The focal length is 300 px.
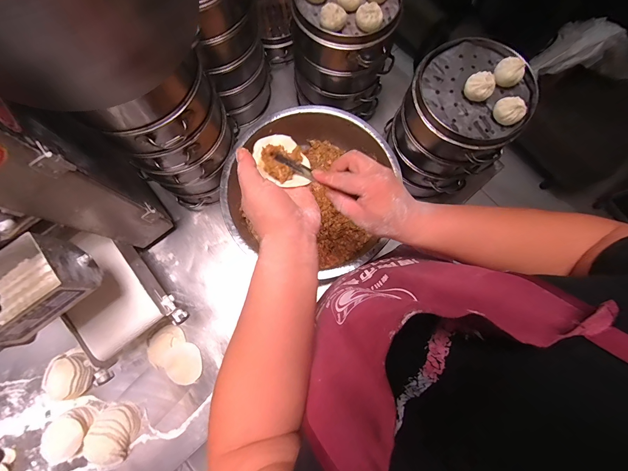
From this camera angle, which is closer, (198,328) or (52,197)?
(52,197)

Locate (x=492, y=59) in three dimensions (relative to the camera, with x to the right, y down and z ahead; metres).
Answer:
(0.304, -0.301, 0.504)

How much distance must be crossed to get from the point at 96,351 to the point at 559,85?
175.1 centimetres

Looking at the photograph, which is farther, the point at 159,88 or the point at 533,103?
the point at 533,103

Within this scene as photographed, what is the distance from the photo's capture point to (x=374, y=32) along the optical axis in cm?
49.9

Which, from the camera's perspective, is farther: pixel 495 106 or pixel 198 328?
pixel 198 328

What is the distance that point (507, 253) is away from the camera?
33.7cm

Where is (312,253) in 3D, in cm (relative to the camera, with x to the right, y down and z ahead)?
(-0.1, 1.9, 31.3)

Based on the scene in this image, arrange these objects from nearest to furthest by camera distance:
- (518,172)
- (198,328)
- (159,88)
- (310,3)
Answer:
1. (159,88)
2. (310,3)
3. (198,328)
4. (518,172)

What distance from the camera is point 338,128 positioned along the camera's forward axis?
646mm

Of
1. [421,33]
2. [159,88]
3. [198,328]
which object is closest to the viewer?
[159,88]

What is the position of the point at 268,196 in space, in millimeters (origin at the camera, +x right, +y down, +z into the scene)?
(-44, -38, 290)

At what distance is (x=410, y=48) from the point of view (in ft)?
5.818

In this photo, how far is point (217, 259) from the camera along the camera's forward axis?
2.186 ft

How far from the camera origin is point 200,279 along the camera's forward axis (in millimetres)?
653

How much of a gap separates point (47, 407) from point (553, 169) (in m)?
2.112

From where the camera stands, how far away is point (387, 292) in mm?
338

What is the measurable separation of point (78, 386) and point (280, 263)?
1.886 feet

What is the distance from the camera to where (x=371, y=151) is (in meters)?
0.631

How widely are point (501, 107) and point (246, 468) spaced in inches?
22.20

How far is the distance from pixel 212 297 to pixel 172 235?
170mm

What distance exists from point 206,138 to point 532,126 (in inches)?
60.90

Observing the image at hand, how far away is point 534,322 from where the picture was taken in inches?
8.36
